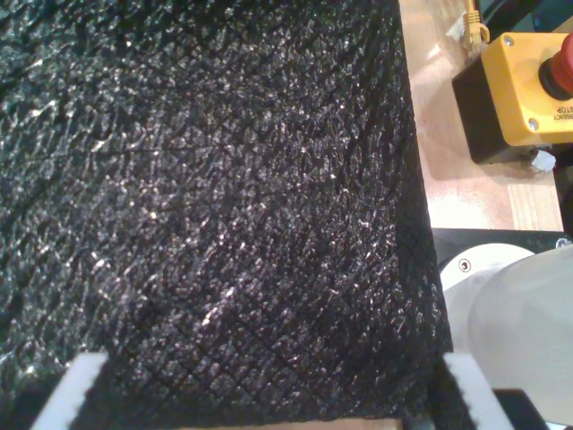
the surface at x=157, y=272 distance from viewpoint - 0.210m
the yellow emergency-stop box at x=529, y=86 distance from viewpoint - 0.342m
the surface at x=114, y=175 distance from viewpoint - 0.217m
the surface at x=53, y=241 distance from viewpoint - 0.203m
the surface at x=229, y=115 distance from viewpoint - 0.243m
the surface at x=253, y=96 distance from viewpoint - 0.250m
